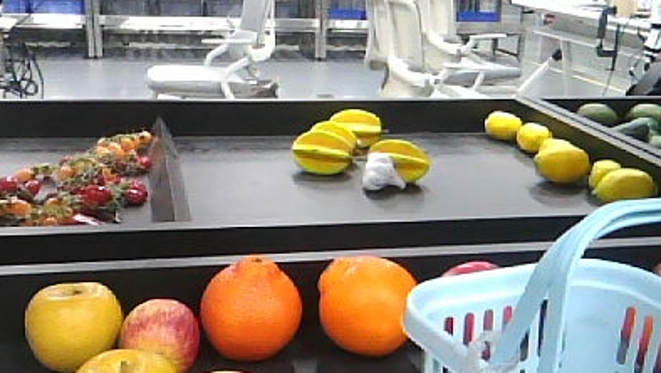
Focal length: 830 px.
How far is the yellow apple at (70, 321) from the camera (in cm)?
68.5
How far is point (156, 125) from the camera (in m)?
1.477
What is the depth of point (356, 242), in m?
0.944
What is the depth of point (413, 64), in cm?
310.6
